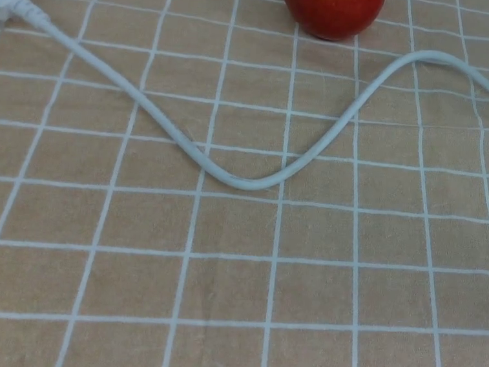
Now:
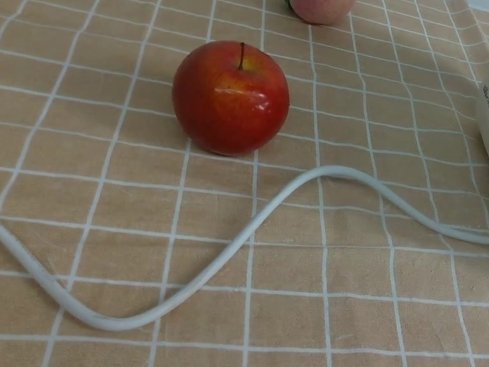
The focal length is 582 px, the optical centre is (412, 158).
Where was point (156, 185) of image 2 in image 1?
[270, 66]
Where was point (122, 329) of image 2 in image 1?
[253, 188]
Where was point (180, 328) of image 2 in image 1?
[300, 190]
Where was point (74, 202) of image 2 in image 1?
[204, 80]
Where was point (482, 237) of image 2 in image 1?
out of view
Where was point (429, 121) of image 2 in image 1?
out of view
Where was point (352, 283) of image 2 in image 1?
[445, 159]
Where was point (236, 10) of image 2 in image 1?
out of view
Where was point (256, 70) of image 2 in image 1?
out of view
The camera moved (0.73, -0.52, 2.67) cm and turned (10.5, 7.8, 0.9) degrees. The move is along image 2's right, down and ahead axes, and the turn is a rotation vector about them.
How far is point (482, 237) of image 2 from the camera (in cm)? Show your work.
Match in image 1: out of view, so can't triangulate
Depth ≈ 46.7 cm
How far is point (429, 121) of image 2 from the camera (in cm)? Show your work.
Match in image 1: out of view, so can't triangulate
Depth ≈ 58.6 cm
